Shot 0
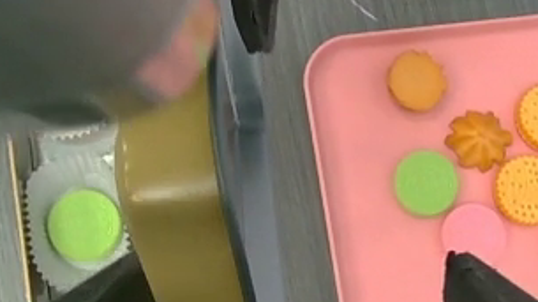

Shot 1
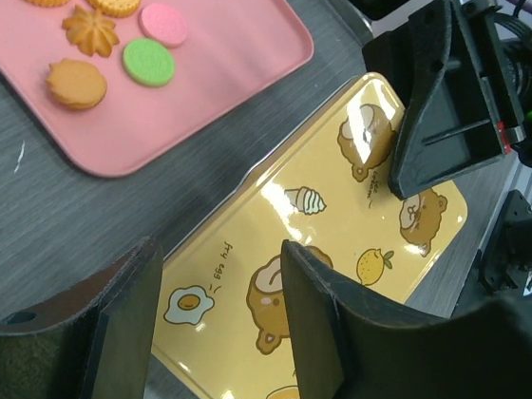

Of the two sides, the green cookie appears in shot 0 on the right.
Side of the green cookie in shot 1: left.
